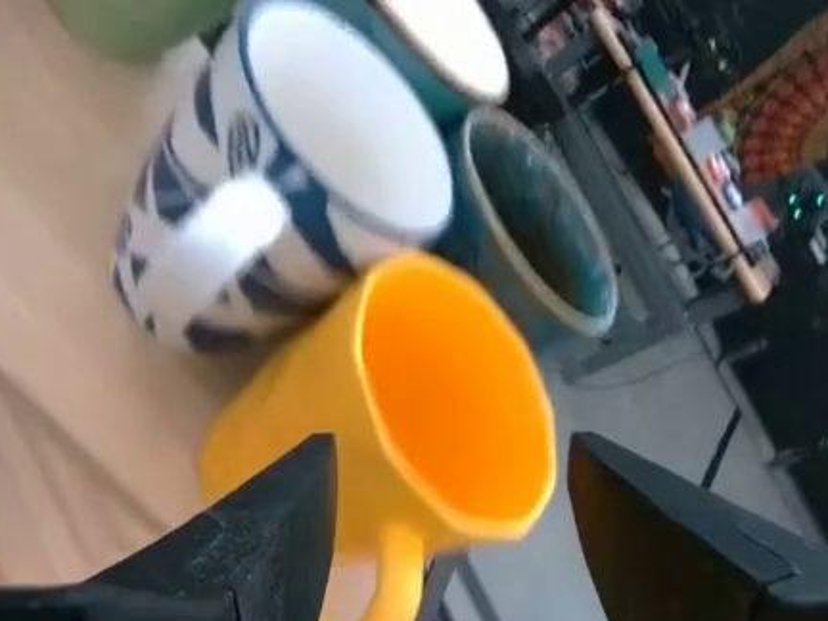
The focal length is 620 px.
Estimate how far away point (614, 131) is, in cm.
291.3
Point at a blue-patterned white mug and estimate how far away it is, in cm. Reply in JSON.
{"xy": [301, 114], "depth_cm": 16.8}
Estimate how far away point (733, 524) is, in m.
0.070
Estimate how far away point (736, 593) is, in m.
0.061
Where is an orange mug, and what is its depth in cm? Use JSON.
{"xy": [409, 374], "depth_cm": 23.1}
